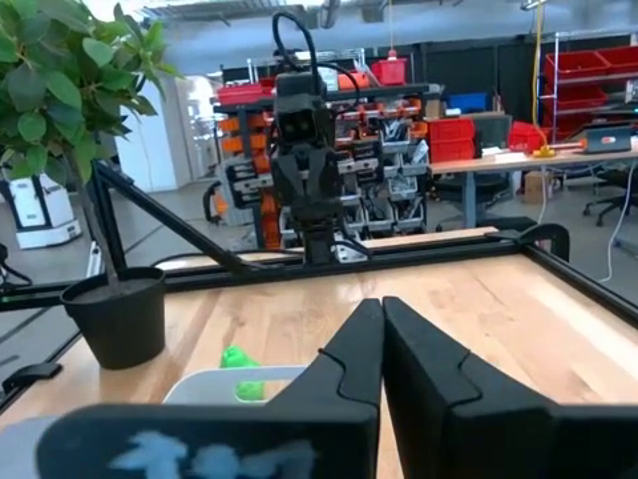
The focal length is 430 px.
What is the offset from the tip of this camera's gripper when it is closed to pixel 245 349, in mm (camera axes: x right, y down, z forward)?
(-100, 107, 393)

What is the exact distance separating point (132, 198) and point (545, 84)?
131.08 inches

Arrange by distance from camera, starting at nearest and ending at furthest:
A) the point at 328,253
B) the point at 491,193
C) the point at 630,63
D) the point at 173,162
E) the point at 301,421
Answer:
the point at 301,421, the point at 328,253, the point at 491,193, the point at 630,63, the point at 173,162

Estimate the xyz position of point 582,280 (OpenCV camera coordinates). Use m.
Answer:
(0.338, 0.052, 0.536)

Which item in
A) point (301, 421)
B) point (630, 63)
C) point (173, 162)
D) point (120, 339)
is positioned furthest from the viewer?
point (173, 162)

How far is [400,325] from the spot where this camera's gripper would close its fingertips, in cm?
2.2

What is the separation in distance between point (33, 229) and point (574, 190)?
4197 millimetres

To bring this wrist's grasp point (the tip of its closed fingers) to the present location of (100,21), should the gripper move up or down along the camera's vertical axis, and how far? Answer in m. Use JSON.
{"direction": "up", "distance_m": 0.215}

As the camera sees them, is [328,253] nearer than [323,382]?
No

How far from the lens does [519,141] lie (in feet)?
6.603

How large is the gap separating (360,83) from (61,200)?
2.692 m

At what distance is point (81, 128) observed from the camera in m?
0.394

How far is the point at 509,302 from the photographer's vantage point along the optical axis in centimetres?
52.8

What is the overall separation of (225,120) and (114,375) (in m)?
1.664

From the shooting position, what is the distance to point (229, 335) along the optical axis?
0.537m

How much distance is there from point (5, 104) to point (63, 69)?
5.3 centimetres

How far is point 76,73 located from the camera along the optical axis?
38.6 cm

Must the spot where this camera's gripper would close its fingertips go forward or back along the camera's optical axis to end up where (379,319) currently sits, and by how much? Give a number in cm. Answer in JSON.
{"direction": "back", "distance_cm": 1.9}

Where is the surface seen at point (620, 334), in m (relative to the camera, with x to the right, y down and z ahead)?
(0.314, 0.099, 0.434)

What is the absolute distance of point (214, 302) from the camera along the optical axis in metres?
0.636

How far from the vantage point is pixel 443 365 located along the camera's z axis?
0.225 ft

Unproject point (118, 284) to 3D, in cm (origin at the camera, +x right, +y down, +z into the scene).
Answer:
(-23.6, 5.3, 52.2)

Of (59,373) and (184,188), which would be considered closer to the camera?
(59,373)

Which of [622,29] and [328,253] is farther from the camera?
[622,29]

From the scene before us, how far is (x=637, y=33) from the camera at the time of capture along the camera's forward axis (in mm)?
3405

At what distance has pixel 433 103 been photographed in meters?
2.060

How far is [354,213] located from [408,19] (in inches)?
101.01
